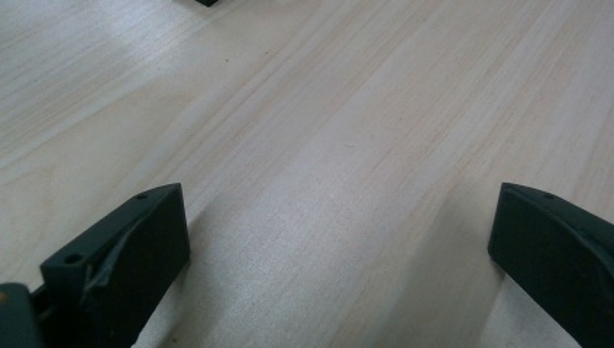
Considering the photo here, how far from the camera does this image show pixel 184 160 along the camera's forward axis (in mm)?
131

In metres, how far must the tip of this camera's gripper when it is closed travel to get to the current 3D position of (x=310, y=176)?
0.018

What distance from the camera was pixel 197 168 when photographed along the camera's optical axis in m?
0.129

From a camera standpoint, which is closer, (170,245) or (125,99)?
(170,245)

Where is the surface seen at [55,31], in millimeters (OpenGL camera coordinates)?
(-137, 78, -170)

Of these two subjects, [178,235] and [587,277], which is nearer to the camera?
[587,277]

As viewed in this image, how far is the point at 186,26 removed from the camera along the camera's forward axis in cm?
17.2

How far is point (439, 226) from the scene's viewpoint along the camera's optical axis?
116 millimetres

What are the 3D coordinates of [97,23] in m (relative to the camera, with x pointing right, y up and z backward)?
(-0.117, 0.084, -0.175)

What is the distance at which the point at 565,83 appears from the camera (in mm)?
150

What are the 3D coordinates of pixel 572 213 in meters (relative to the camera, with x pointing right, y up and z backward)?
(0.059, -0.009, -0.068)

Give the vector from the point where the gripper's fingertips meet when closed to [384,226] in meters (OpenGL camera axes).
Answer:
(0.019, -0.013, -0.004)

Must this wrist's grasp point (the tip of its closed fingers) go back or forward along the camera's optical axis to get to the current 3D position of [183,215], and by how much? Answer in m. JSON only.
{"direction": "back", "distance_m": 0.024}

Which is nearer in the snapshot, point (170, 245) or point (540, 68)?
point (170, 245)

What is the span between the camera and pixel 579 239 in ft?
0.202

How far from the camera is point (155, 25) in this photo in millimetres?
173

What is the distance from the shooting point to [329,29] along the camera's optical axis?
0.170 m

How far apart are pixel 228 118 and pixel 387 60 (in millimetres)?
85

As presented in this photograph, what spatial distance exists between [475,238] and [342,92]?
3.31 inches

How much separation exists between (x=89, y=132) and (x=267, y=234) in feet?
0.308

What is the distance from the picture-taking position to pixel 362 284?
4.21 inches

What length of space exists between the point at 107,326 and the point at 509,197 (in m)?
0.096

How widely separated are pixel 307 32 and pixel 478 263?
0.137m

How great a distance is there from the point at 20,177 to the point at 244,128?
0.303ft

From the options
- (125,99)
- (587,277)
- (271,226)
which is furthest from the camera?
(125,99)

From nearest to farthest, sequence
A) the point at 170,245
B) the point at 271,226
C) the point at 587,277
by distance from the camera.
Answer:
the point at 587,277 < the point at 170,245 < the point at 271,226

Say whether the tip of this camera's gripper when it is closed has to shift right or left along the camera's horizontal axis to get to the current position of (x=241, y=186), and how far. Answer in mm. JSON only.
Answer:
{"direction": "left", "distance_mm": 36}
